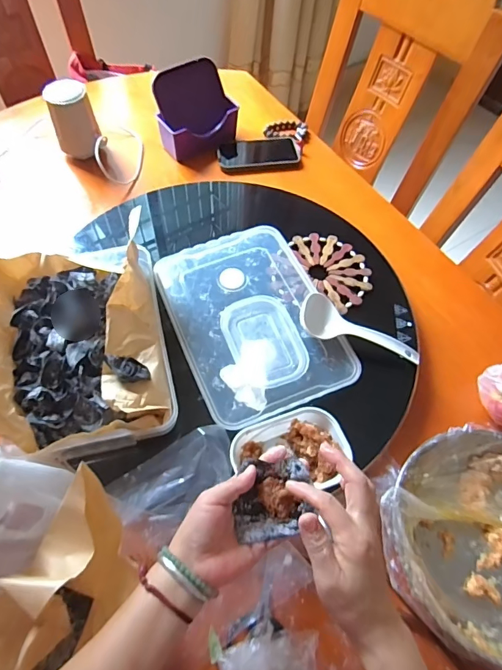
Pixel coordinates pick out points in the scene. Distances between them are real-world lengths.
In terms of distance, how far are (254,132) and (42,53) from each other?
83.1 cm

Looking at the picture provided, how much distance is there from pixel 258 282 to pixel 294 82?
6.616 ft

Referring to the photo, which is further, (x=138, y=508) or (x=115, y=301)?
(x=115, y=301)

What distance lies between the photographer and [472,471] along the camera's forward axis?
599mm

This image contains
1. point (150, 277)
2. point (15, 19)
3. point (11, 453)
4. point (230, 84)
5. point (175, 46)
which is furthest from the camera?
point (175, 46)

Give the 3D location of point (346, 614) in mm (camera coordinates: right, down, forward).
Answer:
(78, 231, 342)

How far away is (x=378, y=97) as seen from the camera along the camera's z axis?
115.3 cm

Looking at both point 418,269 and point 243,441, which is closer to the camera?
point 243,441

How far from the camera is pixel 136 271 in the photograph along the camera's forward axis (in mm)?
606

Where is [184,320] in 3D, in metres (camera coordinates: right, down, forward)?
(-0.109, -0.023, 0.671)

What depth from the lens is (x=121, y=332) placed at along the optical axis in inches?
22.94

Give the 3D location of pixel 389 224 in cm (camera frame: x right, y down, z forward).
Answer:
(27.6, -22.1, 86.8)

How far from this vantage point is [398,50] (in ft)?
3.469

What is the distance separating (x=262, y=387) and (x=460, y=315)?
15.95 inches

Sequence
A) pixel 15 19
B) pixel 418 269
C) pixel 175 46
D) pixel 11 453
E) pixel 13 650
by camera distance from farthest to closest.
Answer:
pixel 175 46, pixel 15 19, pixel 418 269, pixel 11 453, pixel 13 650

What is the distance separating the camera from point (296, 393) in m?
0.608

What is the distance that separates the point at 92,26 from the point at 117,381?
75.00 inches

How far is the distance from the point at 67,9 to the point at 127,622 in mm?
1572

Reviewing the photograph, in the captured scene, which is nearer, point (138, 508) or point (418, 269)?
point (138, 508)

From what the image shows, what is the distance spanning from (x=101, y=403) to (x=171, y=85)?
2.352ft

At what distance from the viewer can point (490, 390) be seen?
2.105 feet

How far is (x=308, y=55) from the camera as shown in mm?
2191

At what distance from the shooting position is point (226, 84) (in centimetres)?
109.2
